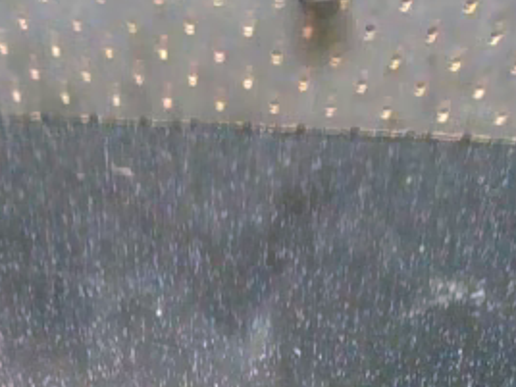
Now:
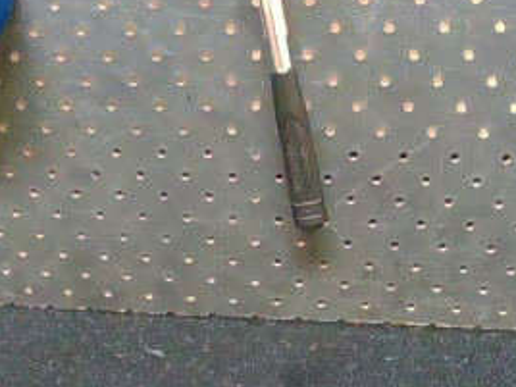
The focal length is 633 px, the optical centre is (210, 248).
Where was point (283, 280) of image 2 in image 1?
[284, 79]
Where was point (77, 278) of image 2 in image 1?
[26, 78]
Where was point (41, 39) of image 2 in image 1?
out of view
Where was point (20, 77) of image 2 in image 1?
out of view
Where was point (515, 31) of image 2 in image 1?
out of view
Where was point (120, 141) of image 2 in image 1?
out of view
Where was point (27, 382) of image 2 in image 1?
out of view
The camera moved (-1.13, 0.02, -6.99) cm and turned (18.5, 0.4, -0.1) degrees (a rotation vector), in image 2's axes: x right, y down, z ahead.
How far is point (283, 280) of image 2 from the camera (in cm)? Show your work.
In image 1: (284, 79)
Lens distortion: small
With the camera's turn undone = (284, 79) rotated by (-18.5, -0.4, 0.1) degrees = (277, 287)
Disparity in y = 287 − 280 = 7 px, too small to triangulate
Depth by eye ≈ 37.0 cm
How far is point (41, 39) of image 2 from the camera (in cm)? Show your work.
In image 1: out of view, so can't triangulate
Depth by eye ≈ 33.0 cm
